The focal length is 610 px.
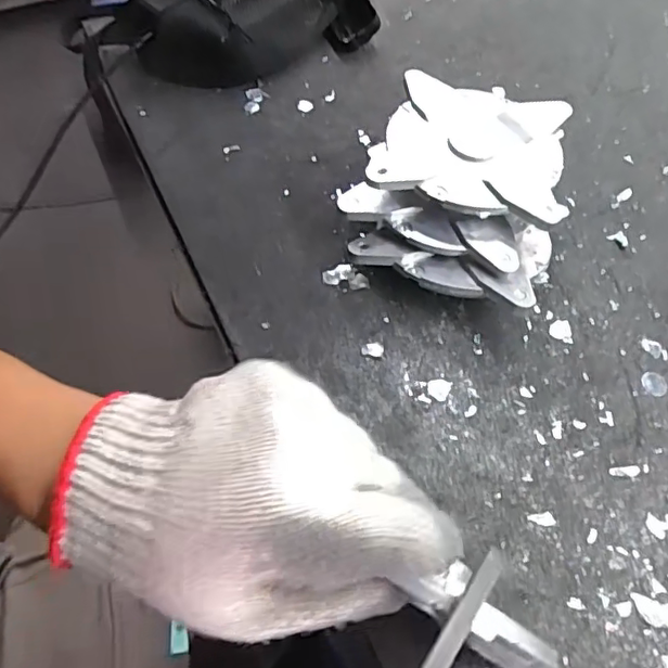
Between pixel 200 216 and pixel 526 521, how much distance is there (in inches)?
13.52

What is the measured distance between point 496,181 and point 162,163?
0.293m

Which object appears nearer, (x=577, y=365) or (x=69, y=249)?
(x=577, y=365)

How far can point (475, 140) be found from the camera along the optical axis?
458mm

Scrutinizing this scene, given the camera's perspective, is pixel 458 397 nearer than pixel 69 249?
Yes

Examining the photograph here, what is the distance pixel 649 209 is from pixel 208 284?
1.279ft

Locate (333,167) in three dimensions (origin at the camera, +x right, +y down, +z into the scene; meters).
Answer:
(0.000, -0.151, 0.540)

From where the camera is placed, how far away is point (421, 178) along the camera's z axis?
0.433m

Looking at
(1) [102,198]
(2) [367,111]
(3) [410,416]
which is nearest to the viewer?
(3) [410,416]

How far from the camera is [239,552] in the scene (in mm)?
214

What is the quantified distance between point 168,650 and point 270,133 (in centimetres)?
43.9

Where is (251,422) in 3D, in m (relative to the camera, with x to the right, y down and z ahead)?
(-0.030, 0.032, 0.233)

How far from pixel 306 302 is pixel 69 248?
1208 mm

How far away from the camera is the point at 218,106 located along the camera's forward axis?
59.4cm

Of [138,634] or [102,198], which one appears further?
[102,198]

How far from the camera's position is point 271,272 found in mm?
487

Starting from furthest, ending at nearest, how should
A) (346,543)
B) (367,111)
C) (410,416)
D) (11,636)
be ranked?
(367,111), (11,636), (410,416), (346,543)

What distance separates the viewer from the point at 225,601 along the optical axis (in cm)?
22.7

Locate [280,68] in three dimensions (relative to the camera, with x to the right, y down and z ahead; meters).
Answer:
(-0.055, -0.274, 0.608)

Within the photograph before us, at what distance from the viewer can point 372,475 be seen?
0.241 metres

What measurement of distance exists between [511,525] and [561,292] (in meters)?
0.190

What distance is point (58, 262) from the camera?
1.496 meters

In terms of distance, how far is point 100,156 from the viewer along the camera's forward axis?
56.54 inches
